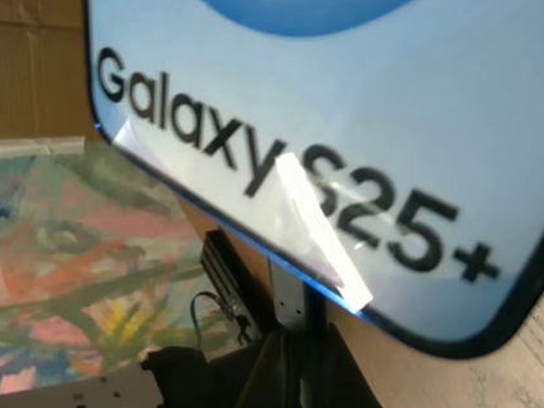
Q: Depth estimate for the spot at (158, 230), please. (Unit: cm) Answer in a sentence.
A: That's 105.5 centimeters.
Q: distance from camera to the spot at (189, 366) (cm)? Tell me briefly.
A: Maybe 40.5 centimeters.
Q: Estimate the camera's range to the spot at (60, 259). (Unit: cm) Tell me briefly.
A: Around 96.8 centimeters.
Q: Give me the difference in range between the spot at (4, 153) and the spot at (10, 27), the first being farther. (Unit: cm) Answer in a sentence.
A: Depth difference is 10.6 centimeters.
